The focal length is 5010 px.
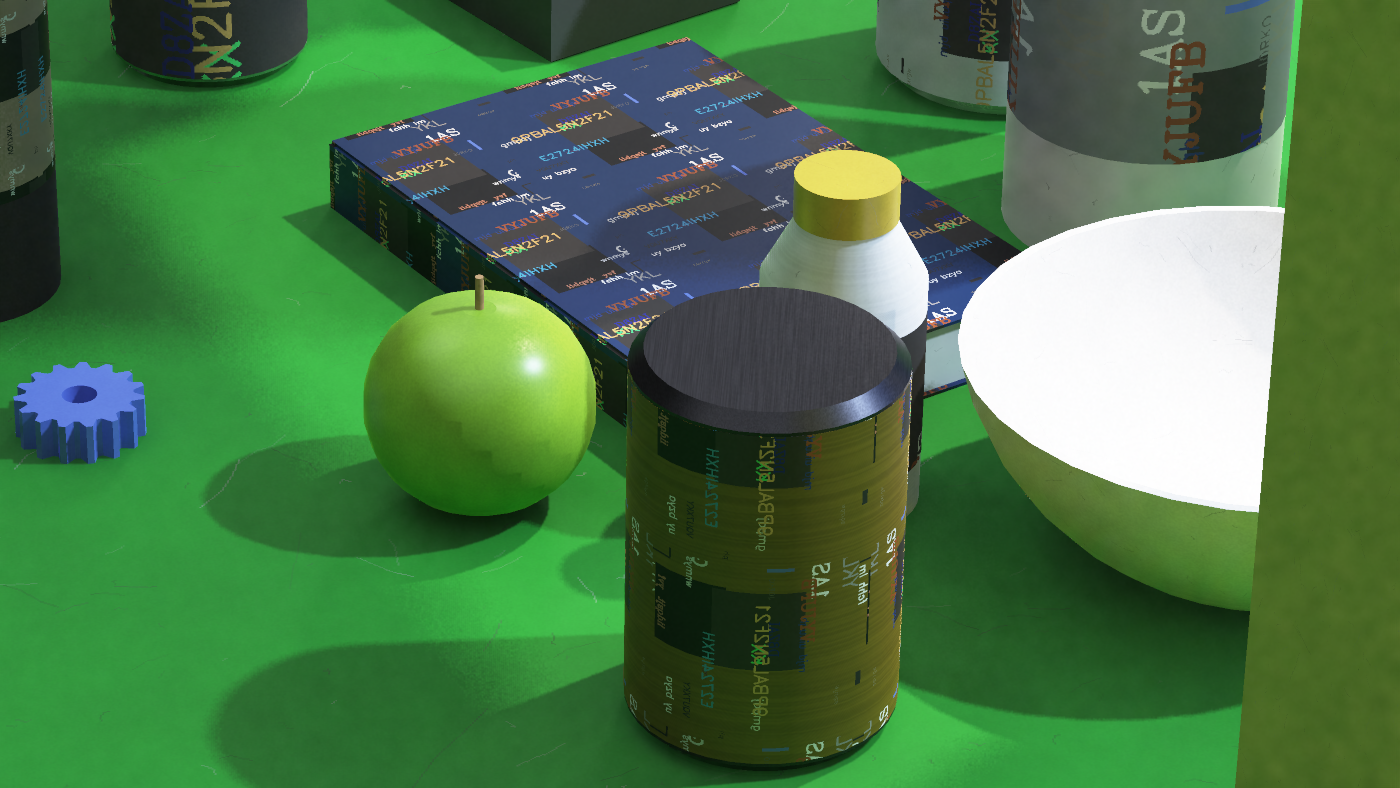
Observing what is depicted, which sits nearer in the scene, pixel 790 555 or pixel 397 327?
pixel 790 555

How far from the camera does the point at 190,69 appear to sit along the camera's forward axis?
1.66m

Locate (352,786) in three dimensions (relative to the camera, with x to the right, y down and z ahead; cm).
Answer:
(-9.1, 10.3, 131.6)

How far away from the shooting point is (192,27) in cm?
165.3

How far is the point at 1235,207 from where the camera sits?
147.7 centimetres

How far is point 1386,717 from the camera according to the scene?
1027mm

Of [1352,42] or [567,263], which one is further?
[567,263]

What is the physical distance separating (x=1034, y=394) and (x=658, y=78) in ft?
0.78

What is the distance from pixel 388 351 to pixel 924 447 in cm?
16.7

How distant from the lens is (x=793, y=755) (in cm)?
131.9

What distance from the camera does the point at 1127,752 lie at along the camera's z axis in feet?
4.38

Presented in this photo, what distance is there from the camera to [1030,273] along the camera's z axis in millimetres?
1450

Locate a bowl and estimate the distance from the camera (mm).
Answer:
(1138,388), 1469 mm

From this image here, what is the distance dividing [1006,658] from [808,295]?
0.408ft

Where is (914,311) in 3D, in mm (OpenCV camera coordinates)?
(60, -23, 1405)

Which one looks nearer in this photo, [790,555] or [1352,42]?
[1352,42]

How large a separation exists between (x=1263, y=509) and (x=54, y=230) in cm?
54.7

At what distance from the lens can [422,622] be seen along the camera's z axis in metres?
1.39

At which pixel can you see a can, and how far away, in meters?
(765, 526), 1.283 meters
